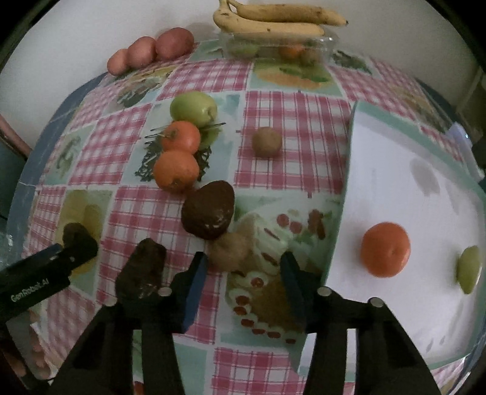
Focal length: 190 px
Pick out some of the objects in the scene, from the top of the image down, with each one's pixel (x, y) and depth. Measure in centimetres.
1. green apple: [198, 108], 14.7 cm
2. red tomato: [182, 135], 13.9 cm
3. round brown fruit: [267, 142], 14.1 cm
4. red tomato: [385, 247], 9.1 cm
5. round brown fruit: [227, 253], 11.3 cm

